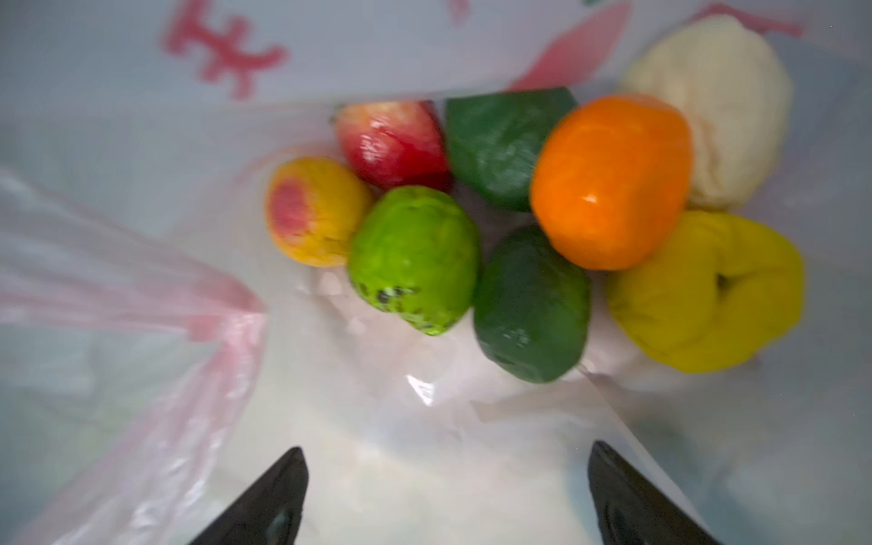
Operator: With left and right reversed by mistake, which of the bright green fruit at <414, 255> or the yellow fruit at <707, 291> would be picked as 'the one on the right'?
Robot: the bright green fruit
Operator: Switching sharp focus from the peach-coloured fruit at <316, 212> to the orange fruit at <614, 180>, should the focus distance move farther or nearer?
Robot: nearer
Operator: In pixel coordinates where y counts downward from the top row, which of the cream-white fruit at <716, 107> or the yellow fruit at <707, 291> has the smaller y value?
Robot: the cream-white fruit
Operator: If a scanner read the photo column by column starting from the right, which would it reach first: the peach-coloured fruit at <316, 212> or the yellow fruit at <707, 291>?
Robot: the yellow fruit
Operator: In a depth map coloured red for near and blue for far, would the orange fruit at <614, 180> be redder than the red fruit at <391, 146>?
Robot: yes
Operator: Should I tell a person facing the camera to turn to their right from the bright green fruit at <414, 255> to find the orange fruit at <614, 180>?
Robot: no
